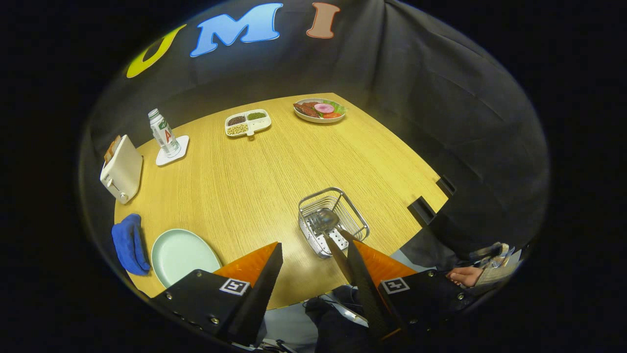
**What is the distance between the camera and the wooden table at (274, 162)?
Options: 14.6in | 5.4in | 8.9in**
14.6in

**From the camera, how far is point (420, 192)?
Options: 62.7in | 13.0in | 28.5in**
13.0in

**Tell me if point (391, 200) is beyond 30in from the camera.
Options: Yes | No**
No

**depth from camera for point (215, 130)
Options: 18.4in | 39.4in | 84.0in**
18.4in

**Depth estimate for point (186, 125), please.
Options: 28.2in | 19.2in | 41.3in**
19.2in

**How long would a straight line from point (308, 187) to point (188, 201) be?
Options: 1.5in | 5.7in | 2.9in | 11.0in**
11.0in

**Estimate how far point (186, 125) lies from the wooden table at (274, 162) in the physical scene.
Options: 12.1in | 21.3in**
21.3in

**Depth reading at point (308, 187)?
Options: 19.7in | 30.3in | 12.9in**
12.9in

